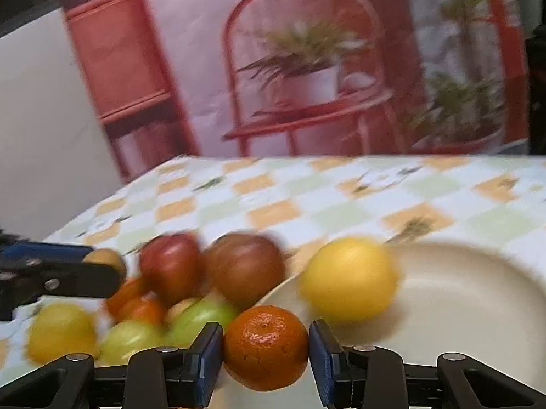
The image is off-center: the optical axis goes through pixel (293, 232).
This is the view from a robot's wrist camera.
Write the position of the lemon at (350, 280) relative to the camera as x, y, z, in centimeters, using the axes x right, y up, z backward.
(5.0, -2.8, -24.0)
